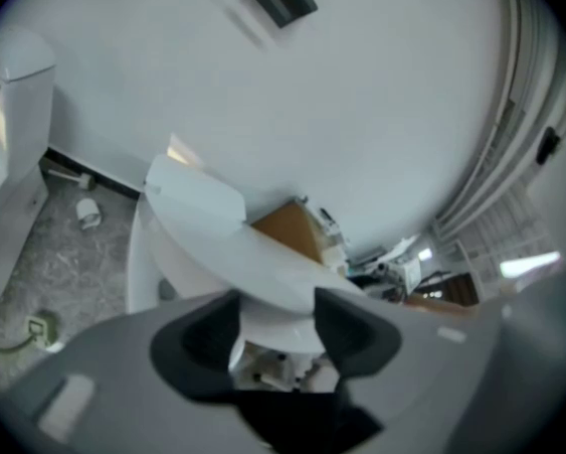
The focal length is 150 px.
Camera distance of the spot at (235, 177)? Use inches. 28.1 inches
Please compute the straight-line distance between the spot at (412, 240) and the spot at (350, 144). Use inches. 170.0 inches
What's the depth to the spot at (350, 144)? Use inches. 26.5 inches
Camera distance of the spot at (259, 115)? Use inches. 18.7 inches
How far is the spot at (302, 232) from where the picture was taken? Use inches. 33.3 inches
If I'm looking through this camera, how far away is the spot at (353, 247)? Use inches. 97.7 inches
